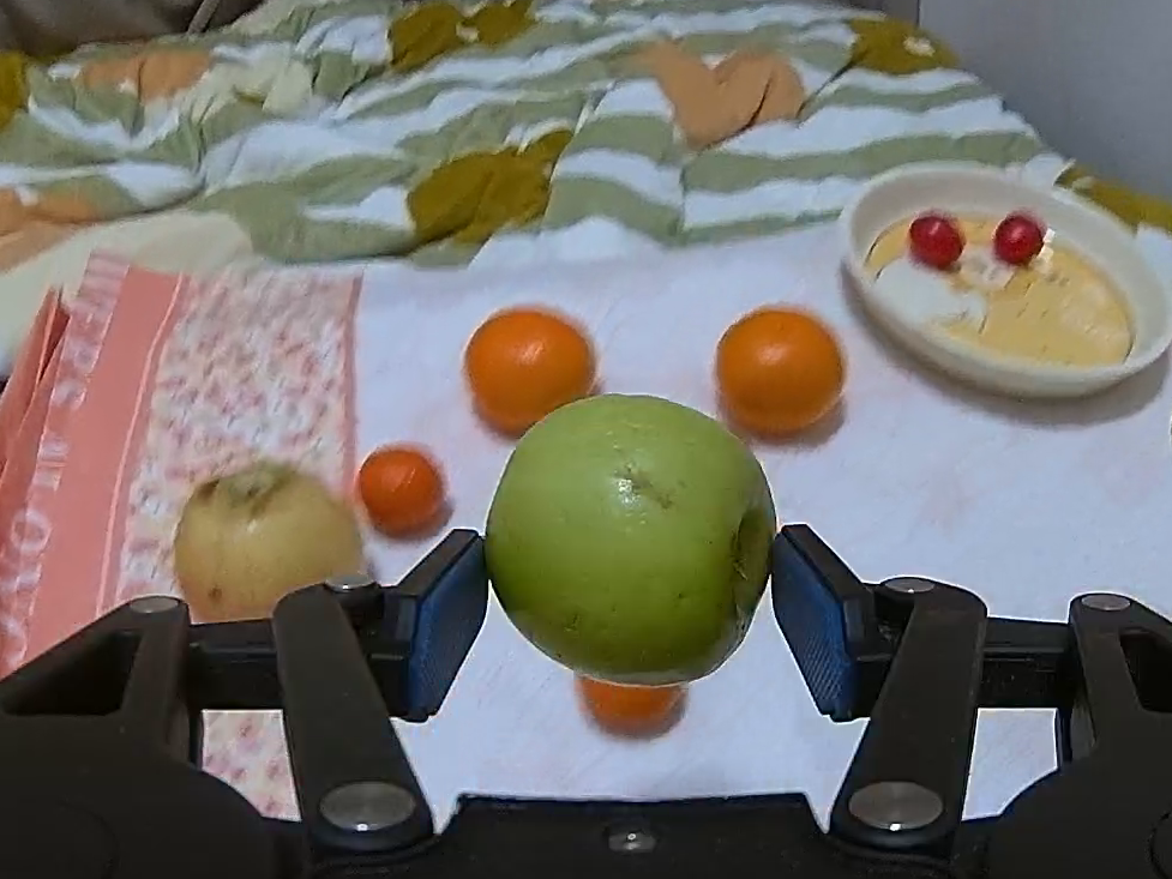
Measured from the camera, the white bowl at pixel (x=954, y=188) is 53.6 cm away.
The estimated depth of the green apple at pixel (x=633, y=518) from the camera is 13.4 cm.
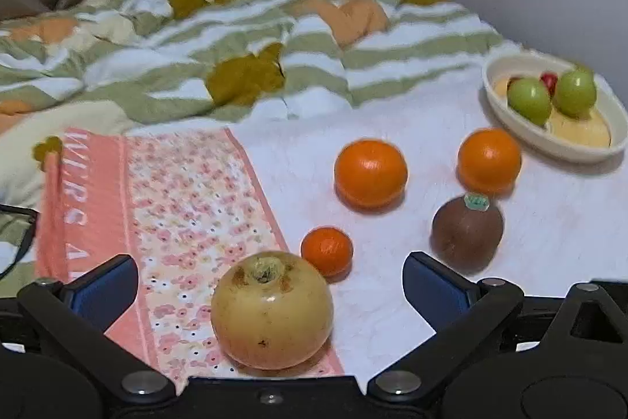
Measured from the camera, the yellowish apple at pixel (x=272, y=303) is 21.9 cm away.
The estimated depth of the green apple at pixel (x=529, y=98) from the camera is 38.5 cm.
